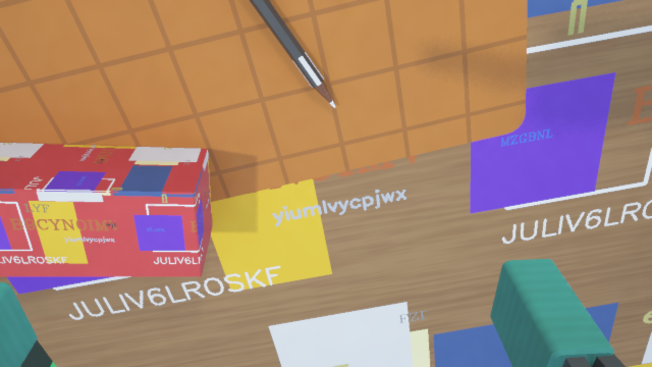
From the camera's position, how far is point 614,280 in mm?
405

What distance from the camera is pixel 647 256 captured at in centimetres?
39.3

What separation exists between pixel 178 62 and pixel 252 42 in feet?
0.151

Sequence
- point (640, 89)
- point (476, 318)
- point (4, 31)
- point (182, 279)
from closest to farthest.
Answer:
point (4, 31) → point (640, 89) → point (182, 279) → point (476, 318)

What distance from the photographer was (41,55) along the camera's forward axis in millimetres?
268

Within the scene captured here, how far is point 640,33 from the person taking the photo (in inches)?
11.44

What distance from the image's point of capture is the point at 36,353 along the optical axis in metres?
0.747

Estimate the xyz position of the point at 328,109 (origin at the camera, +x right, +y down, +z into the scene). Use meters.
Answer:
(0.002, -0.048, 0.300)

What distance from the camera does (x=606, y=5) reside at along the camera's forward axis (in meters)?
0.280

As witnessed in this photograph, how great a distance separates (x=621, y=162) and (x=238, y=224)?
0.288m

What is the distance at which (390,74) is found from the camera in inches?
11.46

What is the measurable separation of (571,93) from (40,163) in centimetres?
34.0

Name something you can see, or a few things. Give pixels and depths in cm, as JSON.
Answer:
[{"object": "pencil", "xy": [291, 47], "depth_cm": 26.9}, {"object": "box", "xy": [103, 211], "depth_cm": 26.0}]

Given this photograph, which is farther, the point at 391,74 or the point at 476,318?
the point at 476,318

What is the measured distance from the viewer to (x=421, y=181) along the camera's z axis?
0.335 m

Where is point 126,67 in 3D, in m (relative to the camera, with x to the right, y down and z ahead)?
(-0.120, -0.069, 0.275)

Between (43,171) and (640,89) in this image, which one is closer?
(43,171)

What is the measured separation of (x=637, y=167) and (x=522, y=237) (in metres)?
0.097
